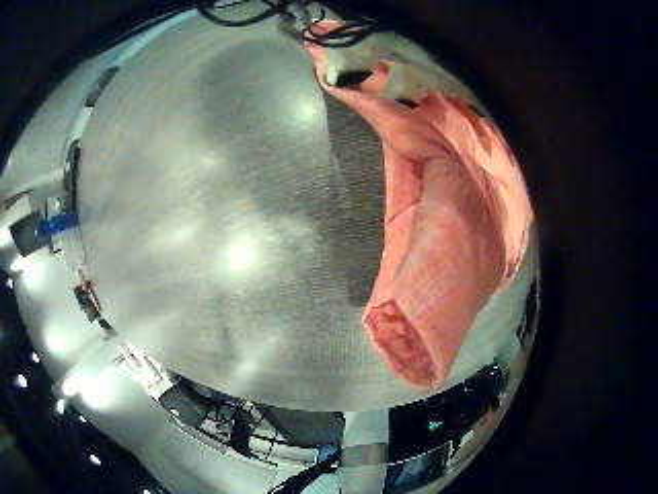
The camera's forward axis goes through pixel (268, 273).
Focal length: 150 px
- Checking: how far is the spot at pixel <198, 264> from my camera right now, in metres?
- Approximately 0.139 m.
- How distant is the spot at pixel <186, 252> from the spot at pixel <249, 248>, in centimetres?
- It comes to 7.1 cm.
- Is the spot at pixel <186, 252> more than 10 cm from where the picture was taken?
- yes
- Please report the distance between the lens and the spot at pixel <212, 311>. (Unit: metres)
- It's roughly 0.157 m from the lens.
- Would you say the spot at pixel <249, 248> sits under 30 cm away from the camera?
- yes
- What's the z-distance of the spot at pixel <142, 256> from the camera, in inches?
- Depth: 6.9 in.
